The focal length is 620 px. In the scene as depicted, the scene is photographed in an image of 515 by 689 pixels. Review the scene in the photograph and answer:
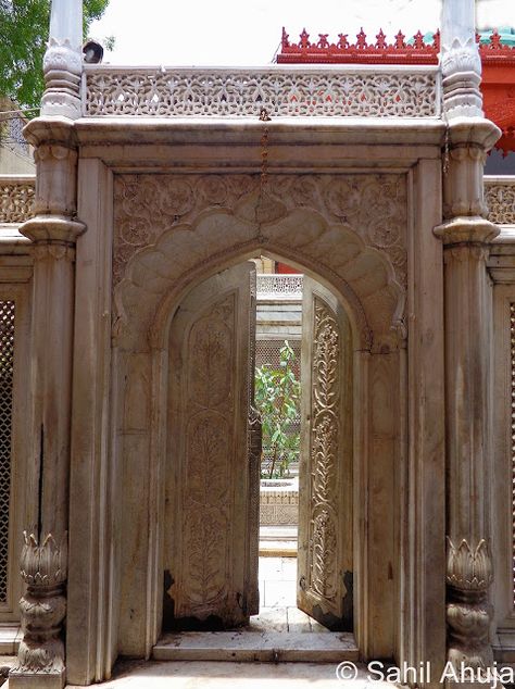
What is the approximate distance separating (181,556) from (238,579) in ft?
1.59

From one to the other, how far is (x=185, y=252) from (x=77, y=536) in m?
1.97

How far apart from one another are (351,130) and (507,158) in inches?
397

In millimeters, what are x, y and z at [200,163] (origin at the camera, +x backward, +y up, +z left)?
(-4020, 1167, 368)

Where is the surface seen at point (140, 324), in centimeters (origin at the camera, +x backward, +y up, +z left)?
(-438, 14, 82)

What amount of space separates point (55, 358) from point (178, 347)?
1.15 meters

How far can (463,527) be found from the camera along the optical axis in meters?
3.75

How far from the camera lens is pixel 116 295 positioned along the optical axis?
13.3 feet

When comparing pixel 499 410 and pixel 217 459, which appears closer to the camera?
pixel 499 410

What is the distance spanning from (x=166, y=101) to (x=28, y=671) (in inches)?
142

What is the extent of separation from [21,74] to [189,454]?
6895mm

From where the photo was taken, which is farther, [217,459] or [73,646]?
[217,459]

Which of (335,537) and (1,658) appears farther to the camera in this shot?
(335,537)

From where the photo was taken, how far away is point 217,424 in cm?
489

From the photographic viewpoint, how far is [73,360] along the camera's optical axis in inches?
154

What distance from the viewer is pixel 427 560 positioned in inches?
149

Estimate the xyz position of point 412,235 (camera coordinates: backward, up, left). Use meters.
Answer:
(-3.97, 0.70, -0.99)

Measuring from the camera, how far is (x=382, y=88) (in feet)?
13.3

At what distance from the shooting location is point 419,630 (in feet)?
12.4

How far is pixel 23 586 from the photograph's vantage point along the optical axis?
4125mm

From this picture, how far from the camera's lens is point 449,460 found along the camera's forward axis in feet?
12.6
